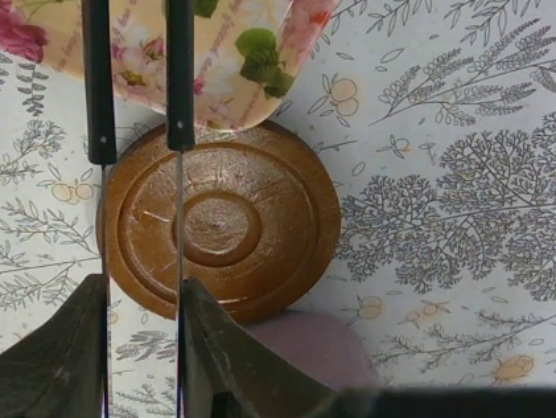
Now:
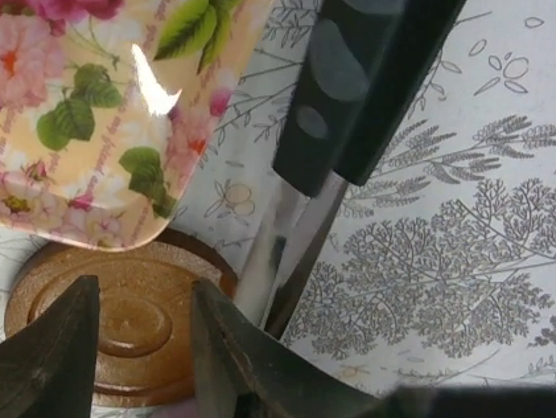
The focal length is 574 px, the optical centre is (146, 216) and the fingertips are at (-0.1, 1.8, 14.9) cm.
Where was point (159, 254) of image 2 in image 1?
[262, 144]
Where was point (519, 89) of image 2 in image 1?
out of view
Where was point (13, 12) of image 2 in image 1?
out of view
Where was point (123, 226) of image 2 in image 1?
[232, 110]
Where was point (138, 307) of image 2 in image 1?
[232, 206]
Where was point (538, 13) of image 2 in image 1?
out of view
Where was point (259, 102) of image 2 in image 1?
out of view
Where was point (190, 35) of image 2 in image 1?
out of view
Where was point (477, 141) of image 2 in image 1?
out of view
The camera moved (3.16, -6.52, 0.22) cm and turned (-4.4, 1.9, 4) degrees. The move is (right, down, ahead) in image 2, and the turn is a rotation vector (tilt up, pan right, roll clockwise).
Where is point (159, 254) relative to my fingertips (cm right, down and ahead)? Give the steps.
Same point in image 1: (262, 144)
Lens distortion: small
Without the rotation = (262, 144) rotated by (4.4, -1.9, -4) degrees = (237, 92)
Parallax in y = 92 - 254 = -162 px
Pixels from centre = 92 - 216 = -124 px
Depth = (focal length * move down - pixels from centre * move ahead) / parallax = (574 * (-6.52) - (-124) * 0.22) / (-162) = (-3742.48 - (-27.28)) / (-162) = -3715.2 / (-162) = 22.9 cm
Right of the camera = (x - centre x) * depth / focal length = (159 - 146) * 22.9 / 574 = 0.5 cm
Down from the camera = (y - centre y) * depth / focal length = (254 - 216) * 22.9 / 574 = 1.5 cm
Offset = (right, down, depth) - fingertips = (0.5, 1.5, 22.9) - (-0.1, 1.8, 14.9) = (0.6, -0.3, 8.0) cm
Would the fingertips close on that exact spot? no
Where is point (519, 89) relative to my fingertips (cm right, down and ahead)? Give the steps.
Same point in image 1: out of view, so can't triangulate
Estimated depth ~ 20.1 cm
Right of the camera = (x - centre x) * depth / focal length = (519 - 146) * 20.1 / 574 = 13.1 cm
Down from the camera = (y - centre y) * depth / focal length = (89 - 216) * 20.1 / 574 = -4.4 cm
Offset = (right, down, depth) - fingertips = (13.1, -4.4, 20.1) - (-0.1, 1.8, 14.9) = (13.2, -6.2, 5.2) cm
Would the fingertips close on that exact spot? no
